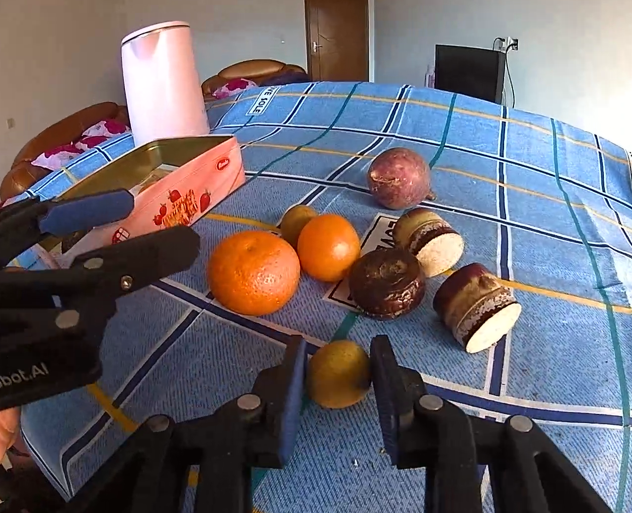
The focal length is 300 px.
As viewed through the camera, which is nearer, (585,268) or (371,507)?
(371,507)

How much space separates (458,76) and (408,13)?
155.1 cm

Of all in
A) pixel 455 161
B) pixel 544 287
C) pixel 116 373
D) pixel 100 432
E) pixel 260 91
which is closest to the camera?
pixel 100 432

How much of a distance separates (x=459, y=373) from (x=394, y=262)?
0.06m

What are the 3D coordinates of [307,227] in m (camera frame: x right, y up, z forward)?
(-0.005, 0.016, 0.167)

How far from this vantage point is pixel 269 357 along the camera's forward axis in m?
0.13

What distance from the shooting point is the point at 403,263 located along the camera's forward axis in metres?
0.14

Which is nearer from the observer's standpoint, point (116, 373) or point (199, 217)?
point (116, 373)

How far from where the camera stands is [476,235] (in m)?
0.19

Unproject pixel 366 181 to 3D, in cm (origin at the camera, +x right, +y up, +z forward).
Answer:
(4.4, 6.7, 26.4)

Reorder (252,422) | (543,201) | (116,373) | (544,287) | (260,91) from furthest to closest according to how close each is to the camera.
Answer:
(260,91)
(543,201)
(544,287)
(116,373)
(252,422)

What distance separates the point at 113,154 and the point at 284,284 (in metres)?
0.50

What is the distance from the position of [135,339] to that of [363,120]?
1.246ft

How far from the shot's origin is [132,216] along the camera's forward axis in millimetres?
177

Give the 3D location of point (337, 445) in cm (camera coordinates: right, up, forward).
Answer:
(0.7, -7.1, 9.9)

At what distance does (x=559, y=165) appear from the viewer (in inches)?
11.06

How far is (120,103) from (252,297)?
441.8cm

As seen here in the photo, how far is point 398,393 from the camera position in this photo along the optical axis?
79 millimetres

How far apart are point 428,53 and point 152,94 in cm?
263.8

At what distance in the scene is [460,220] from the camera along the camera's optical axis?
209 millimetres

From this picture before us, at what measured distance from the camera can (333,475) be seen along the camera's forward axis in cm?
8.9

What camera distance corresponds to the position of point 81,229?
12.9cm
